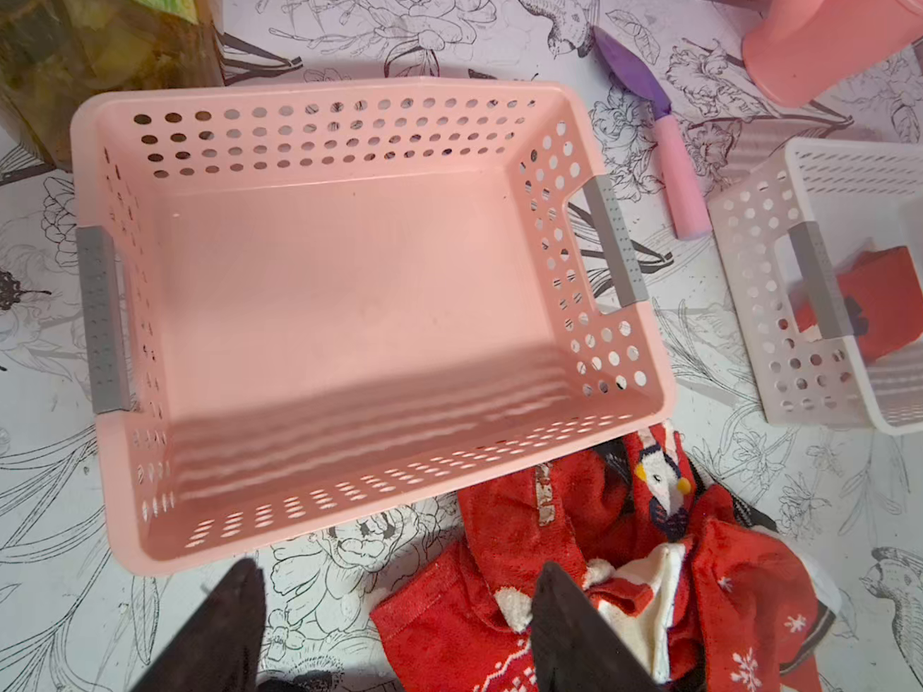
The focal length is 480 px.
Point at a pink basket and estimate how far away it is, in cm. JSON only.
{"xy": [355, 346], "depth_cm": 31.3}
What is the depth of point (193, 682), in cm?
6.5
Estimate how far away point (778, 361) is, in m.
0.378
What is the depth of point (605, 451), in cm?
30.6
